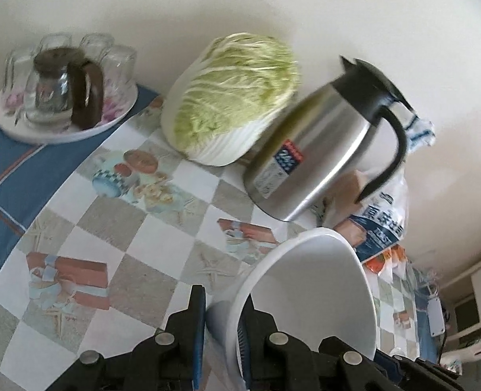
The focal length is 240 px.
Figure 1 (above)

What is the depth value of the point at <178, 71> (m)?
approximately 0.426m
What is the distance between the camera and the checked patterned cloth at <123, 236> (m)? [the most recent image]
approximately 0.248m
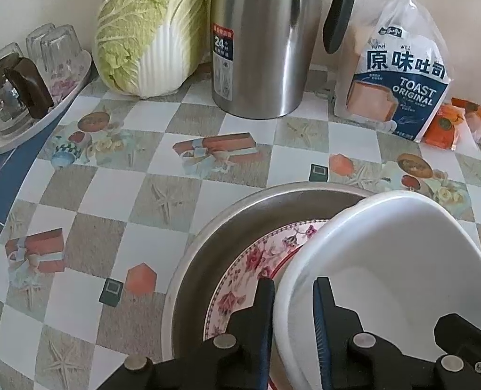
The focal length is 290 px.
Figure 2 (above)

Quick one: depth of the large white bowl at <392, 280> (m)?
approximately 0.141m
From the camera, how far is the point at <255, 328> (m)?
approximately 0.084m
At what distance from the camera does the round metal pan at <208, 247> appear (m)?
approximately 0.197m
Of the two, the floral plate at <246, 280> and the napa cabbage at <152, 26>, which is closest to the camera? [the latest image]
the floral plate
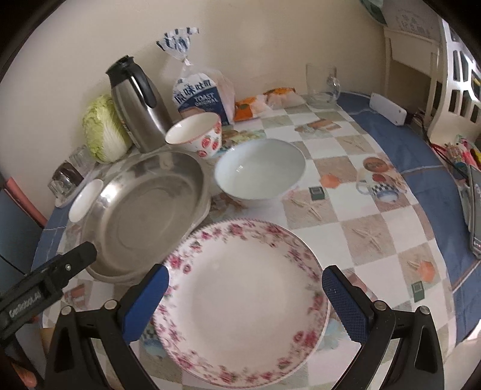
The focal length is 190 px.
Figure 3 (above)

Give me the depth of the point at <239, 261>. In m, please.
approximately 0.204m
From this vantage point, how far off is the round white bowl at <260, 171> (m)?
approximately 0.254m
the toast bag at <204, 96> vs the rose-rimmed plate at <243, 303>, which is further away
the toast bag
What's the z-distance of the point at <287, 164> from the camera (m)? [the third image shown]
approximately 0.236m
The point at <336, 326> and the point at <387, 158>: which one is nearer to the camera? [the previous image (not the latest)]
the point at <336, 326>
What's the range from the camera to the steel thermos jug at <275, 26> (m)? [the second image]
approximately 0.263m
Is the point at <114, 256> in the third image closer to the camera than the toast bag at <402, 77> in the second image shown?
yes
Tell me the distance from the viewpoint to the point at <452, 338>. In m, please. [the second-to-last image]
approximately 0.097m
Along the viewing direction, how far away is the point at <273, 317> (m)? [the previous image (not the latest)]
approximately 0.089m
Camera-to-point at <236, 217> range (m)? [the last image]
approximately 0.250m
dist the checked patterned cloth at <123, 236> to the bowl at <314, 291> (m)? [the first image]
approximately 0.207m
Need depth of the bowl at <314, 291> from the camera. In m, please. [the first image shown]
approximately 0.153m
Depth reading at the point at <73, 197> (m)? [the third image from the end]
approximately 0.240m
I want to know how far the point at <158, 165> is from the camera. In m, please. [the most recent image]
approximately 0.298m
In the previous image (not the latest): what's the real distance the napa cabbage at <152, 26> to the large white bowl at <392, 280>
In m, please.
approximately 0.326m
